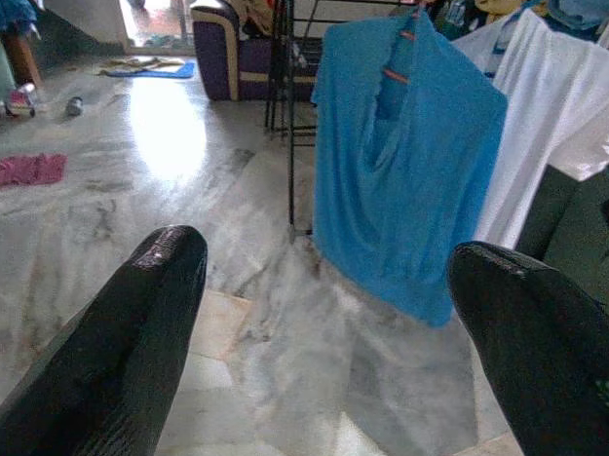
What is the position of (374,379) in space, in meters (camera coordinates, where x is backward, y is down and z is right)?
(-0.943, 0.359, 0.167)

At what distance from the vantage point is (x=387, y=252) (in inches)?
34.01

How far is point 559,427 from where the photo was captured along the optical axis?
65 millimetres

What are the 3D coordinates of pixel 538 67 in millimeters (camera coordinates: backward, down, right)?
(-654, -265, 387)

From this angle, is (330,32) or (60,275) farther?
(60,275)

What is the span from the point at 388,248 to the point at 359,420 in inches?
14.87

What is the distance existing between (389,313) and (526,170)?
0.534 meters

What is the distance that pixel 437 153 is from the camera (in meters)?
0.710

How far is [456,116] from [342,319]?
0.618 meters

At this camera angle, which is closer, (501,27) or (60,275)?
(501,27)

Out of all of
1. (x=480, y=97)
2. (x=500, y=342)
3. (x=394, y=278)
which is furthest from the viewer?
(x=394, y=278)

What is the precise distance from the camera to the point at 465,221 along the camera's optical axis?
0.734 metres

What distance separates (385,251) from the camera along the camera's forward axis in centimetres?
86.5

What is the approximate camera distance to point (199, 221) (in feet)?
4.532

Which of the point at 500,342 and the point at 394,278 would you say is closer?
the point at 500,342

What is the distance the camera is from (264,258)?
4.102 ft

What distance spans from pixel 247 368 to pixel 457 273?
0.920m

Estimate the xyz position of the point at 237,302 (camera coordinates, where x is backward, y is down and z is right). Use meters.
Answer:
(-1.104, 0.206, -0.184)

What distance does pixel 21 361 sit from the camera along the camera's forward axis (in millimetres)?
914

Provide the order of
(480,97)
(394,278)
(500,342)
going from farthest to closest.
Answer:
(394,278)
(480,97)
(500,342)

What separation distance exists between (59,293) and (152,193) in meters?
0.531

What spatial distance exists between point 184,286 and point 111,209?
1.472 m

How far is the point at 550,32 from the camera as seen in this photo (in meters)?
0.630
